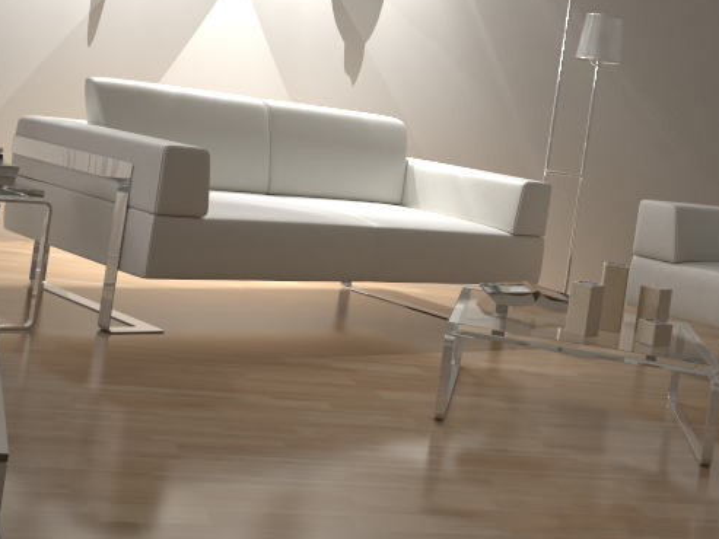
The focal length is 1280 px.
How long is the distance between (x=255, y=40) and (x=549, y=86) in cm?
145

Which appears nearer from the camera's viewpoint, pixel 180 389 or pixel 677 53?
pixel 180 389

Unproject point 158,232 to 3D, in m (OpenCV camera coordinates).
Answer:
(-0.58, -0.11, 3.70)

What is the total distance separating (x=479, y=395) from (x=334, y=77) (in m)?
2.39

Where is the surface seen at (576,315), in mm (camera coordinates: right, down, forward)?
(574, 117, 3409)

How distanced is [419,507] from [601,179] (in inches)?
151

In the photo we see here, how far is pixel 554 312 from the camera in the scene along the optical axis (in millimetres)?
3777

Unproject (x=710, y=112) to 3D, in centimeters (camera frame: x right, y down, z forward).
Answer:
(176, -78, 631)

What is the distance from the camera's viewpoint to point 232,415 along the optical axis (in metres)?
3.10

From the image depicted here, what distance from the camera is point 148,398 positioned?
3.15 m

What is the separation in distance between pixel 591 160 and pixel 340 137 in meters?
1.71

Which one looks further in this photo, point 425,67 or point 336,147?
point 425,67

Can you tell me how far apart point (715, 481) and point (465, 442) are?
0.60 metres

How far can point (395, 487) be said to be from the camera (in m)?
2.72

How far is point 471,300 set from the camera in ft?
12.4

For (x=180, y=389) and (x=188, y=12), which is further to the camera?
(x=188, y=12)

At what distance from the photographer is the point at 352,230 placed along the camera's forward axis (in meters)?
4.20

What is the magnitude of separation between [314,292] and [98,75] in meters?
1.33

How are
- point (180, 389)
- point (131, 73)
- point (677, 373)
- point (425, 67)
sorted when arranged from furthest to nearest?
point (425, 67), point (131, 73), point (677, 373), point (180, 389)

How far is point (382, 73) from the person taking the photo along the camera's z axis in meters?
5.78

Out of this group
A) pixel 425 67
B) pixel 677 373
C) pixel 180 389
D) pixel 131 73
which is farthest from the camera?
pixel 425 67

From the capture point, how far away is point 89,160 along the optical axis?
12.9 ft

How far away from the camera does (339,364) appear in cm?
385
